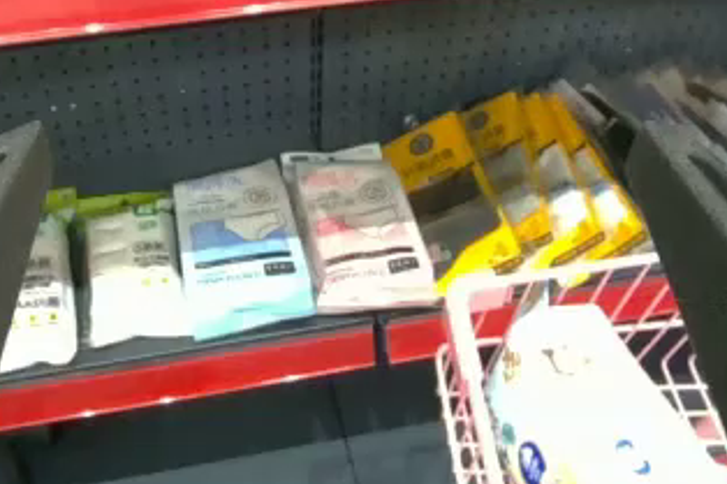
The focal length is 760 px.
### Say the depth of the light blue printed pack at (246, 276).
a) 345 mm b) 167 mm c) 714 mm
c

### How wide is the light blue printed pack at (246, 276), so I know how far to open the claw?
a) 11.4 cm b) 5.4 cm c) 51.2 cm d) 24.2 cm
a

